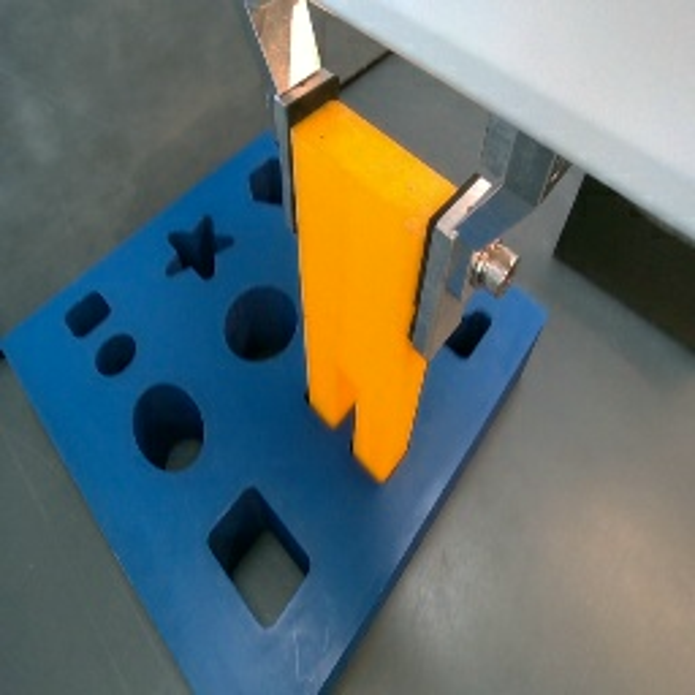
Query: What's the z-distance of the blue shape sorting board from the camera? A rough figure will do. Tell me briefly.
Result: Roughly 23 cm from the viewpoint.
